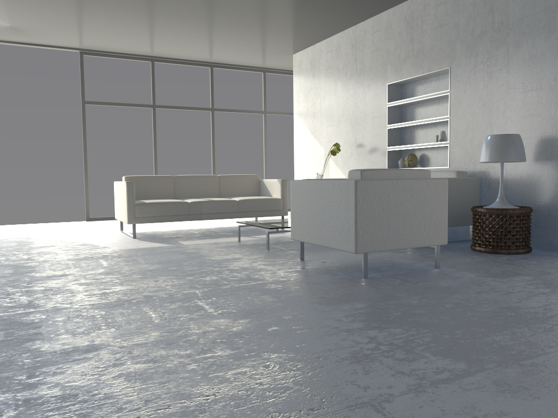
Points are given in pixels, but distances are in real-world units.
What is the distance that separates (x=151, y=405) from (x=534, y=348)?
131 cm

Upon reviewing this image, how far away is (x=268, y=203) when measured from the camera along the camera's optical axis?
18.6 ft

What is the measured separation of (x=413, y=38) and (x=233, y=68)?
371cm

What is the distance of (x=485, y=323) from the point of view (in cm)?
200

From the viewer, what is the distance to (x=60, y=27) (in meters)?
5.97

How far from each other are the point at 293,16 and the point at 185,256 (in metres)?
3.35

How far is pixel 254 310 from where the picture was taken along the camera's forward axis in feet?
7.33

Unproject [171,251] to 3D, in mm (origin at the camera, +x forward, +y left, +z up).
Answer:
(4070, 902, -360)

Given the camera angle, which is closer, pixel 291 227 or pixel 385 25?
pixel 291 227

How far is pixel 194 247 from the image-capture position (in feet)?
14.1

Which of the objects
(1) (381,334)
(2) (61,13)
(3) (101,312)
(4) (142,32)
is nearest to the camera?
(1) (381,334)

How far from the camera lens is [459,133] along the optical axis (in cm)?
466

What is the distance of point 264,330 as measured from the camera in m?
1.94

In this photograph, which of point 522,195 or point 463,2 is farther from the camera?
point 463,2

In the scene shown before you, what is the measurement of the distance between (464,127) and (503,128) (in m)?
0.43

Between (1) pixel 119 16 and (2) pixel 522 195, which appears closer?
(2) pixel 522 195

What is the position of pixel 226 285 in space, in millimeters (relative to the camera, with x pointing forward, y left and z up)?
(2763, 301, -438)

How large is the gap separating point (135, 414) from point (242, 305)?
109 centimetres

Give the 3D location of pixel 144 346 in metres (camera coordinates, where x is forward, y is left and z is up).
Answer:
(1.77, 0.49, -0.51)

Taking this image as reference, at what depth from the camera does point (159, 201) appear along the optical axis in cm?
513

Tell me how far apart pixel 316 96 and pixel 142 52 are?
269cm

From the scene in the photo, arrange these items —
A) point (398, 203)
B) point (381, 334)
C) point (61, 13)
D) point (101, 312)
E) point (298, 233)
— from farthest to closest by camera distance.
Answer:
1. point (61, 13)
2. point (298, 233)
3. point (398, 203)
4. point (101, 312)
5. point (381, 334)

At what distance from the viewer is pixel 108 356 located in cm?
167
